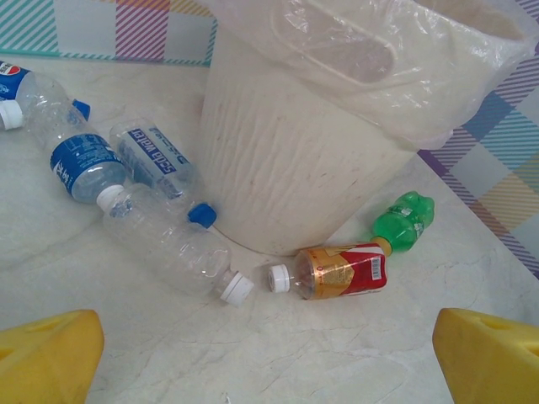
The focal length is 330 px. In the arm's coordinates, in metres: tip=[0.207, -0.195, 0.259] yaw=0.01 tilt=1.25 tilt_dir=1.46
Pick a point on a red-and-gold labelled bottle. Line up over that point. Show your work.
Red-and-gold labelled bottle: pixel (322, 273)
Going straight down, the gripper lands: below the image
Gap right in the image ≈ 0.137 m
Gap up in the image ≈ 0.158 m
Image right, in the arm's axes = (cos(yaw), sin(yaw)) = (cos(0.01), sin(0.01)) = (1.000, 0.010)
Image up, in the arm's axes = (-sin(yaw), cos(yaw)) = (-0.010, 1.000)
Move = gap right * image right + gap up * image up = 0.137 * (1.000, 0.010) + 0.158 * (-0.010, 1.000) = (0.135, 0.159) m
New position = tip + move = (0.207, -0.195) + (0.135, 0.159) = (0.342, -0.036) m
Length of the move = sqrt(0.135^2 + 0.159^2) = 0.209 m
Lined up already (within 0.02 m)? 0.209 >= 0.02, so no
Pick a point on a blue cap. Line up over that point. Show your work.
Blue cap: pixel (203, 215)
Going straight down, the gripper lands: below the image
Gap right in the image ≈ 0.001 m
Gap up in the image ≈ 0.209 m
Image right, in the arm's axes = (cos(yaw), sin(yaw)) = (cos(0.01), sin(0.01)) = (1.000, 0.010)
Image up, in the arm's axes = (-sin(yaw), cos(yaw)) = (-0.010, 1.000)
Move = gap right * image right + gap up * image up = 0.001 * (1.000, 0.010) + 0.209 * (-0.010, 1.000) = (-0.001, 0.209) m
New position = tip + move = (0.207, -0.195) + (-0.001, 0.209) = (0.206, 0.014) m
Length of the move = sqrt((-0.001)^2 + 0.209^2) = 0.209 m
Lined up already (within 0.02 m)? 0.209 >= 0.02, so no
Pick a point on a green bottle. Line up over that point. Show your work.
Green bottle: pixel (397, 229)
Going straight down, the gripper lands: below the image
Gap right in the image ≈ 0.261 m
Gap up in the image ≈ 0.249 m
Image right, in the arm's axes = (cos(yaw), sin(yaw)) = (cos(0.01), sin(0.01)) = (1.000, 0.010)
Image up, in the arm's axes = (-sin(yaw), cos(yaw)) = (-0.010, 1.000)
Move = gap right * image right + gap up * image up = 0.261 * (1.000, 0.010) + 0.249 * (-0.010, 1.000) = (0.259, 0.252) m
New position = tip + move = (0.207, -0.195) + (0.259, 0.252) = (0.466, 0.057) m
Length of the move = sqrt(0.259^2 + 0.252^2) = 0.361 m
Lined up already (within 0.02 m)? 0.361 >= 0.02, so no
